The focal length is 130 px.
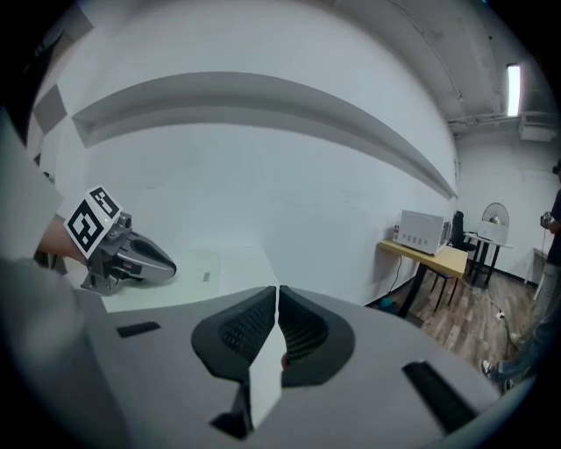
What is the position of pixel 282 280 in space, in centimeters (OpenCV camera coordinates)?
(0.6, 32.3, 70.5)

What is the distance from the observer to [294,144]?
0.601m

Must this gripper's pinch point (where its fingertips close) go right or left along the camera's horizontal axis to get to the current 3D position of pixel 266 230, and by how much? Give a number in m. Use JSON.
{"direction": "left", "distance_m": 0.064}

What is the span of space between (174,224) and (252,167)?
44.2cm

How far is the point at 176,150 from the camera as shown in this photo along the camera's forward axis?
0.458 m

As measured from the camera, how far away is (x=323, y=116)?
60.9 cm

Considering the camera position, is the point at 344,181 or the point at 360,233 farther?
the point at 360,233

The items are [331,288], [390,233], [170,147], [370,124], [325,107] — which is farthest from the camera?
[390,233]

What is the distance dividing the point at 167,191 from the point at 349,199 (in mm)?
958

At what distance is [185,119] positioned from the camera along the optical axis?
44.0 cm

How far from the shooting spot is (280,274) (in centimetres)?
69.5

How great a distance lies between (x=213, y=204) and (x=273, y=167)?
0.322m

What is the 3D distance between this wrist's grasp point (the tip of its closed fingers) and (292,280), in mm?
683

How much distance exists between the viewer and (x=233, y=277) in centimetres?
35.3

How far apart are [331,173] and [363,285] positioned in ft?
3.063

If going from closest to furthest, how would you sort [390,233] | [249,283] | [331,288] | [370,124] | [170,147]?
[249,283] < [170,147] < [370,124] < [331,288] < [390,233]

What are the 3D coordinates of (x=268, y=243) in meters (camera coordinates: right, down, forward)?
(-0.064, 0.104, 0.648)

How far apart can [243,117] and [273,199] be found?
41.9 centimetres

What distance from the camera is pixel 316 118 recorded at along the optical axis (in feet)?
1.994

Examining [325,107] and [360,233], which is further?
[360,233]

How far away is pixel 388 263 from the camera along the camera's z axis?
1016 mm

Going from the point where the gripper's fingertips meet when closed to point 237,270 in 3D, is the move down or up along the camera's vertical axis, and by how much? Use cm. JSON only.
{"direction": "down", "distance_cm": 10.0}

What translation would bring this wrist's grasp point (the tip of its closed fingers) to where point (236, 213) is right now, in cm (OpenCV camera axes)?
(-19.9, -9.4, 47.6)

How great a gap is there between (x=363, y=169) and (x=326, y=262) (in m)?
0.643

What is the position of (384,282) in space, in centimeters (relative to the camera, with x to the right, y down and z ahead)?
(102.5, 60.2, 106.0)

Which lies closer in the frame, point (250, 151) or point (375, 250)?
point (250, 151)

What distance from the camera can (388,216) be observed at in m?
0.896
